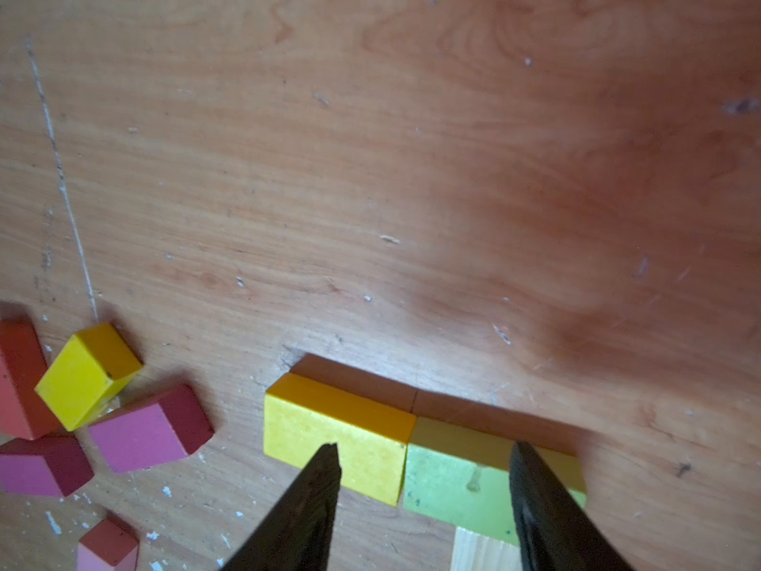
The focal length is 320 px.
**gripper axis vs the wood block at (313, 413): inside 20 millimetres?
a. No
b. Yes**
a.

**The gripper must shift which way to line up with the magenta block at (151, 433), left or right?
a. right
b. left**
b.

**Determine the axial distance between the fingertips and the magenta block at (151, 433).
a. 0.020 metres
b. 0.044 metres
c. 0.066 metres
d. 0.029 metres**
b.

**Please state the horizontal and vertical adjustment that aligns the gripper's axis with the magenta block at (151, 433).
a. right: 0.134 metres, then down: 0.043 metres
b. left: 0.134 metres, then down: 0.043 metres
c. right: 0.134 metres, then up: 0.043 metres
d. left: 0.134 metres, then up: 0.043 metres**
b.

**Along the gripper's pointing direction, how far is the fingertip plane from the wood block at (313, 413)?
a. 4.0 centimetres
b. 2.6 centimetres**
b.

